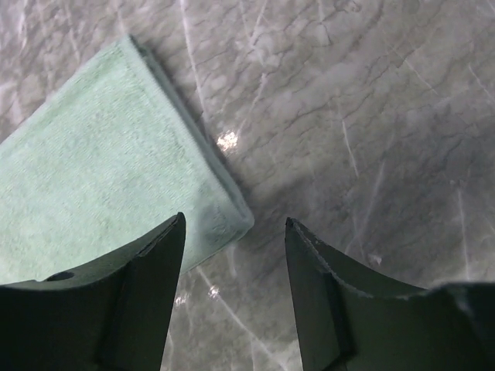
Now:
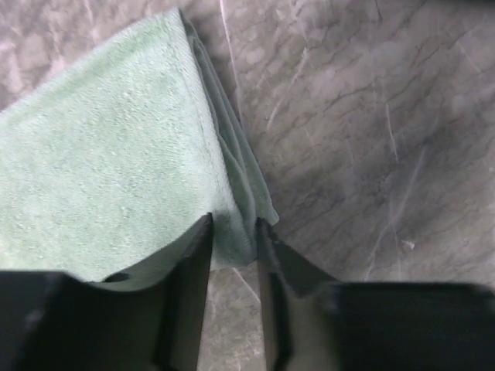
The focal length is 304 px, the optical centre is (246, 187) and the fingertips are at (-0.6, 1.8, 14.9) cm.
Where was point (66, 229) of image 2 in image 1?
[56, 246]
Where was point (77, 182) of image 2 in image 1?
[61, 201]
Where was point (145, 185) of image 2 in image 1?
[116, 195]
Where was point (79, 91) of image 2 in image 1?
[55, 120]
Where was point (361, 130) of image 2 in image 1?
[320, 147]
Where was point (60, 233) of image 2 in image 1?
[51, 251]
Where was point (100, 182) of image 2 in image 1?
[79, 199]
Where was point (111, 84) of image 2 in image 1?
[81, 110]
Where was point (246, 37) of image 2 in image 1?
[210, 66]
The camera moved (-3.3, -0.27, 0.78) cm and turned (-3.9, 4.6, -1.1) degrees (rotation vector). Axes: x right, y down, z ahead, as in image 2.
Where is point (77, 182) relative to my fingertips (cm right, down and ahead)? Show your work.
Same point in image 1: (61, 201)
Lens distortion: small
With the camera's turn undone = (61, 201) rotated by (3.9, -4.6, 1.1) degrees = (26, 176)
Shift in x = 26 − 77 = -51 px
Pixels from centre = 26 − 246 = -220 px
Depth = (focal length × move right − pixels from centre × move ahead) ÷ shift = (304 × (-3.3) − (-220) × 0.78) ÷ (-51) = (-1003.2 − (-171.6)) ÷ (-51) = -831.6 ÷ (-51) = 16.3 cm
Right of the camera = (x − centre x) × depth ÷ focal length = (77 − 246) × 16.3 ÷ 304 = -9.1 cm
Down from the camera = (y − centre y) × depth ÷ focal length = (182 − 187) × 16.3 ÷ 304 = -0.3 cm
From the fingertips = (right, down, depth) − fingertips = (-9.1, -0.3, 16.3) − (-0.6, 1.8, 14.9) = (-8.5, -2.1, 1.4) cm
If I closed now, would that point be between the fingertips? no
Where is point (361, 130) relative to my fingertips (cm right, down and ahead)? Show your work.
Same point in image 1: (320, 147)
Lens distortion: small
With the camera's turn undone = (320, 147) rotated by (3.9, -4.6, 1.1) degrees = (296, 128)
Shift in x = 296 − 361 = -65 px
Pixels from centre = 296 − 246 = 50 px
Depth = (focal length × move right − pixels from centre × move ahead) ÷ shift = (304 × (-3.3) − 50 × 0.78) ÷ (-65) = (-1003.2 − 39) ÷ (-65) = -1042.2 ÷ (-65) = 16.0 cm
Right of the camera = (x − centre x) × depth ÷ focal length = (361 − 246) × 16.0 ÷ 304 = 6.1 cm
Down from the camera = (y − centre y) × depth ÷ focal length = (130 − 187) × 16.0 ÷ 304 = -3.0 cm
From the fingertips = (right, down, depth) − fingertips = (6.1, -3.0, 16.0) − (-0.6, 1.8, 14.9) = (6.7, -4.8, 1.1) cm
If I closed now, would that point be between the fingertips? no
